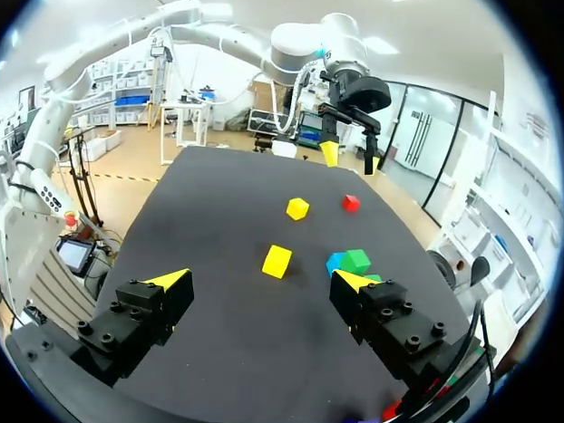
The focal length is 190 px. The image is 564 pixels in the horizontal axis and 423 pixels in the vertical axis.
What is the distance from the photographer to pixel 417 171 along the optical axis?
322.8cm

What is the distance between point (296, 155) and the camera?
3401 mm

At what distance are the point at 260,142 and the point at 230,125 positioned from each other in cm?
129.3

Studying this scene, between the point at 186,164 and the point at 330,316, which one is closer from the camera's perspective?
the point at 330,316

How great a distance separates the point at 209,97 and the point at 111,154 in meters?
1.843

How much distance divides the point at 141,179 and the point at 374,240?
2100 millimetres

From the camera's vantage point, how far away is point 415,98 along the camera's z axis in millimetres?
2861

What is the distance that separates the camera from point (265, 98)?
3456 mm

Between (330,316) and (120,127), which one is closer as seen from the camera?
(330,316)

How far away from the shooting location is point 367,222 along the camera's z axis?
0.456 m

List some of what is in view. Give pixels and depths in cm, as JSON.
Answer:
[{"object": "yellow cube", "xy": [277, 261], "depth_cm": 24.9}]

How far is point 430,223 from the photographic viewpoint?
8.376 ft

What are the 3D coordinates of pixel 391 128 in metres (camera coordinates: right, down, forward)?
(2.681, -1.970, 3.771)

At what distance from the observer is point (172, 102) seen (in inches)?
67.28

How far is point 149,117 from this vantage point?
9.495 ft

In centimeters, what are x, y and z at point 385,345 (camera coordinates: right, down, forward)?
(3.7, 4.6, 4.7)

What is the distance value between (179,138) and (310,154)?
2.422 m

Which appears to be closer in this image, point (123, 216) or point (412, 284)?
point (412, 284)
